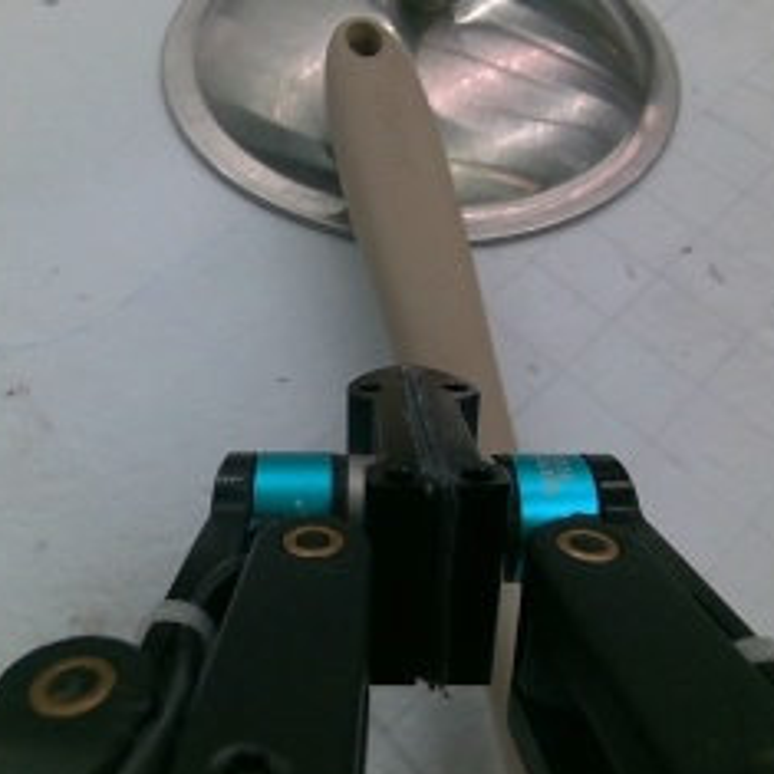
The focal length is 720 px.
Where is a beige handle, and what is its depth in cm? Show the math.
Pixel: (390, 156)
Edges: (365, 252), (464, 227)
Apparent span = √((464 − 365)² + (252 − 227)²) = 102 px
Actual span ≈ 2.0 cm
Distance = focal length × actual span ÷ apparent span = 720 × 2.0 ÷ 102 = 14.1 cm
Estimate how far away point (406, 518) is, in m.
0.069
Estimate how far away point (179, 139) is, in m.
0.191
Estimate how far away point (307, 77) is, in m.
0.197
